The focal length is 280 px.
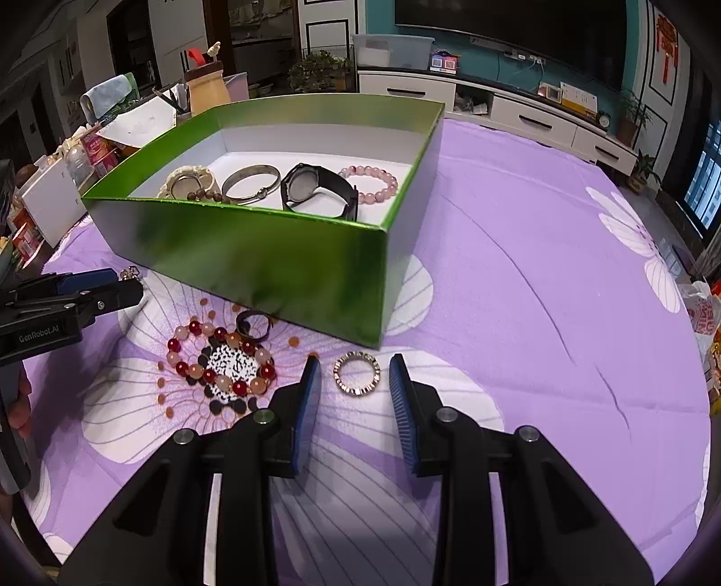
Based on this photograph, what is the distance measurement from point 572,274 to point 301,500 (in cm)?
22.6

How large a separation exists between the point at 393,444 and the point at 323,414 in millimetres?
34

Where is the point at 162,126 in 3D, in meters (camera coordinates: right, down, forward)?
(-0.331, -0.286, 0.322)

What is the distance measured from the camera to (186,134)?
23.7 centimetres

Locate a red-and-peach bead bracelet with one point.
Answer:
[220, 360]

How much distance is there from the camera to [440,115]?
17.2cm

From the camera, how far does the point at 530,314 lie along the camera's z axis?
0.479 feet

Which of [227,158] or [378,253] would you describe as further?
[227,158]

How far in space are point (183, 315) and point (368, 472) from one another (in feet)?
0.466

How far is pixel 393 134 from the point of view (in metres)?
0.235

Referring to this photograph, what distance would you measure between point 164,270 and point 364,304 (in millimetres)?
154

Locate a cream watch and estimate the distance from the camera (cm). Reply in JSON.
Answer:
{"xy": [187, 180], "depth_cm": 20.9}

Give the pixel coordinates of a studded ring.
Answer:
(356, 374)

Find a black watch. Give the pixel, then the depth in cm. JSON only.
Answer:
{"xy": [310, 188], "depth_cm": 21.4}

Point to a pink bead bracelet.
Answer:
(371, 180)

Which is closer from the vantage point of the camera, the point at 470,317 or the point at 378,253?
the point at 378,253

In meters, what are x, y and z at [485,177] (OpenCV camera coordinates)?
(0.134, -0.121, 0.249)

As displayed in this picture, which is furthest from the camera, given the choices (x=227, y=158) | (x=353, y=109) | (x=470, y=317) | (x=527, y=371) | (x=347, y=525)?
(x=227, y=158)

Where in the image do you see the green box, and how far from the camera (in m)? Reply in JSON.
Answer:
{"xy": [253, 252], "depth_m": 0.108}

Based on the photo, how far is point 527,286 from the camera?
159mm

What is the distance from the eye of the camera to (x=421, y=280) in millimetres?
165

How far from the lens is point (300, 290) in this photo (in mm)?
118

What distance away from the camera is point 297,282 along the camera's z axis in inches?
4.48
